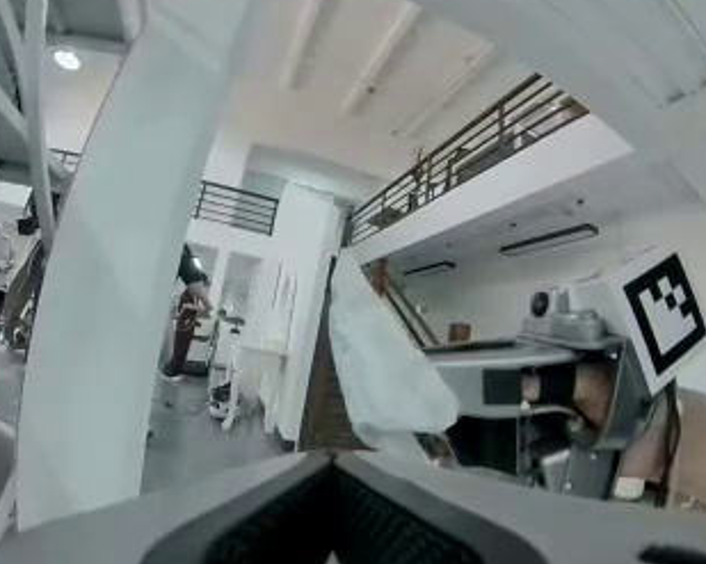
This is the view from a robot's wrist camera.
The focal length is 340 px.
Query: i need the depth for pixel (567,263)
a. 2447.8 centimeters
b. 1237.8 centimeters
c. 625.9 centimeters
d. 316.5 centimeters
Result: d.
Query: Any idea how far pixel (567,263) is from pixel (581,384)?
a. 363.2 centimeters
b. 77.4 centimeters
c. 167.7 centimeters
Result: a.
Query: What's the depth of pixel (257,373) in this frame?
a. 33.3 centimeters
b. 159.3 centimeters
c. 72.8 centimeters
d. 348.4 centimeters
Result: d.
